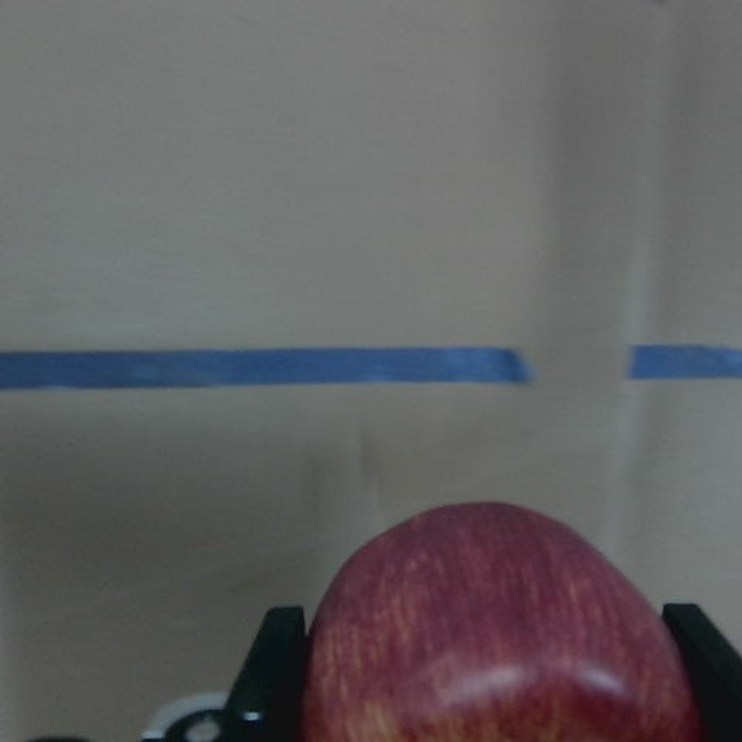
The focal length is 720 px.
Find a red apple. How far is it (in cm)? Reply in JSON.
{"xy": [476, 625], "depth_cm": 14.1}
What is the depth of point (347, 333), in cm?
18.4
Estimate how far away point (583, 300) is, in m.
0.191
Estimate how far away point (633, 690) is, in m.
0.138
